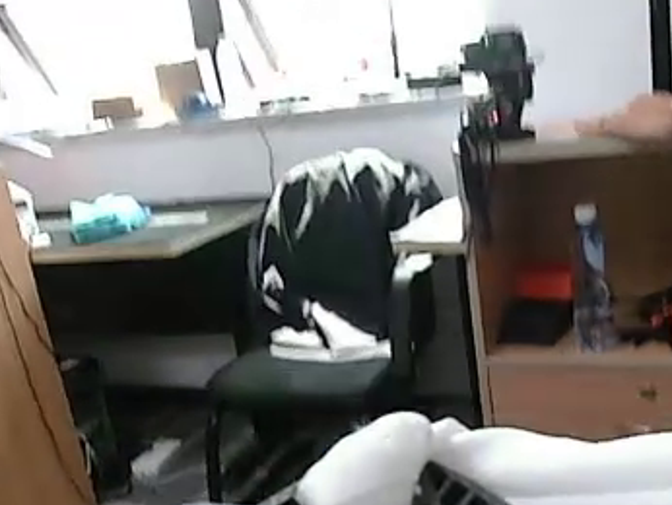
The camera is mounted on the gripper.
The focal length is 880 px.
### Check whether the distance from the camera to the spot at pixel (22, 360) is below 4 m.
Yep

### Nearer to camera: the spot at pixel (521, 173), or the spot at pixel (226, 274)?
spot at pixel (521, 173)

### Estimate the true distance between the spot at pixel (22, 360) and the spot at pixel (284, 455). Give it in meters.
0.69

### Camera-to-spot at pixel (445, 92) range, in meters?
2.25

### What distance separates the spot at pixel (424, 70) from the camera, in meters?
2.41

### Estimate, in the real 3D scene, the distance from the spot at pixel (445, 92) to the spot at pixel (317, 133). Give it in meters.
0.38

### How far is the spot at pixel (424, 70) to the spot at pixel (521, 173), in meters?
0.97

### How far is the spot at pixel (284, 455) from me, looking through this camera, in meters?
2.33

